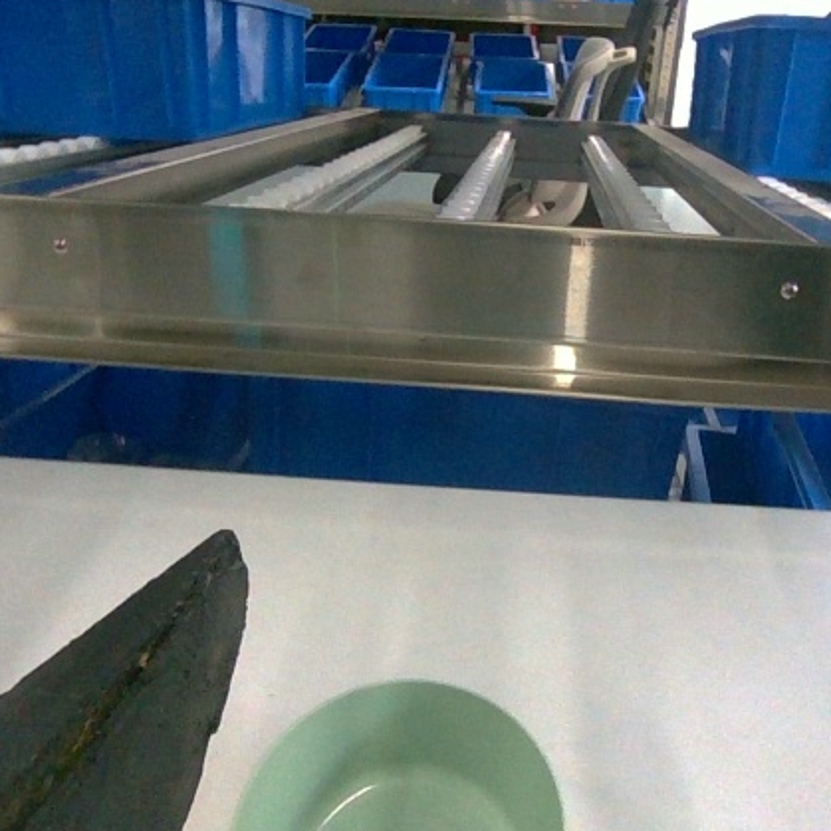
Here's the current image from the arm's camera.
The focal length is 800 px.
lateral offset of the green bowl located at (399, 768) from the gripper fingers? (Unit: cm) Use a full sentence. The left/right displacement of the green bowl located at (399, 768) relative to the tool tip is 5.8 cm to the left.
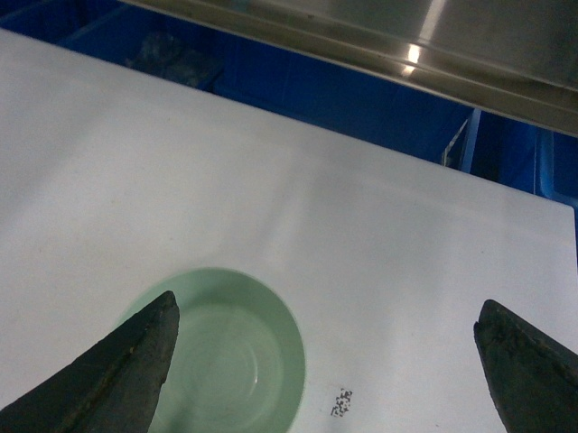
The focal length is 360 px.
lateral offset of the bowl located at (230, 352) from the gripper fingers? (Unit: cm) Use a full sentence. The left/right displacement of the bowl located at (230, 352) relative to the tool tip is 5.9 cm to the left.
